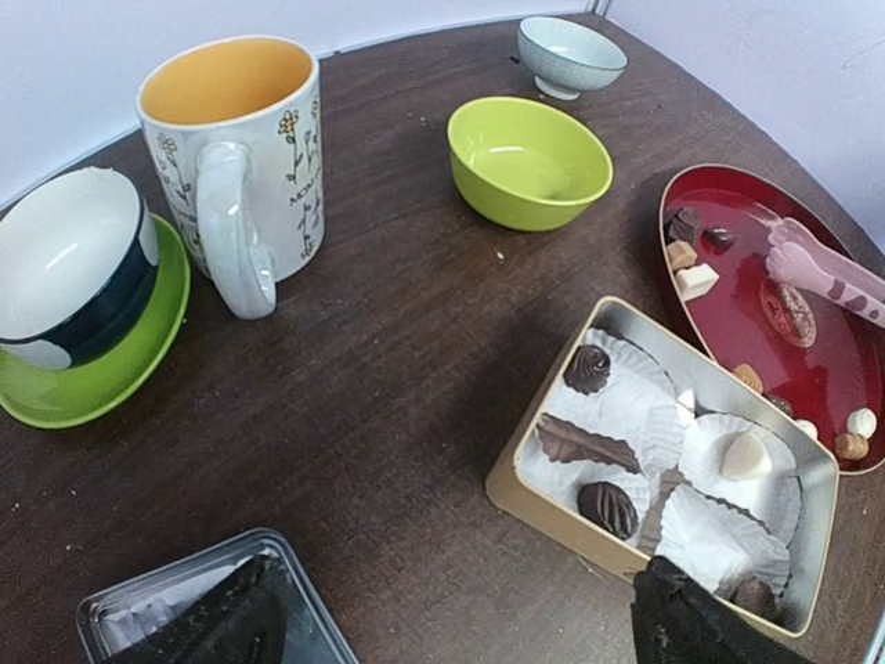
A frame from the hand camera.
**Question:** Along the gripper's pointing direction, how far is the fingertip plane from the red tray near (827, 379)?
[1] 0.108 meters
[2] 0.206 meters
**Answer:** 2

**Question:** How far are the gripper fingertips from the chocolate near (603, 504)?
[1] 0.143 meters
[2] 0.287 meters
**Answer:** 1

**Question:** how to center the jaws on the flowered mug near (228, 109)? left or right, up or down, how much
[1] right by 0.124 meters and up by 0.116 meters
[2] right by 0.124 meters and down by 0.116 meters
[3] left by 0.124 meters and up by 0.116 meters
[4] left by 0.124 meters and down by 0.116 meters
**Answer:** 3

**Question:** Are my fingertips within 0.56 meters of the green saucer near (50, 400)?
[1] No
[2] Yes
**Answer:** 2

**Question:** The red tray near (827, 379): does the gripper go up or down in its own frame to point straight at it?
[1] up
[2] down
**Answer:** 2

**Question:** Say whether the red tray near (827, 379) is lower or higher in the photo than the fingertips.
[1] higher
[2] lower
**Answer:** 1

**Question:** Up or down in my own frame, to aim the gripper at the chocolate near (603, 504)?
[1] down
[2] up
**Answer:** 1

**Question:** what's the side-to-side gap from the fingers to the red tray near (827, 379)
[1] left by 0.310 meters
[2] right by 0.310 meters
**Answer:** 2

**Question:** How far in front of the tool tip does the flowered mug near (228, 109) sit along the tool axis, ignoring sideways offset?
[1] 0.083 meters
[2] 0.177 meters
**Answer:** 2

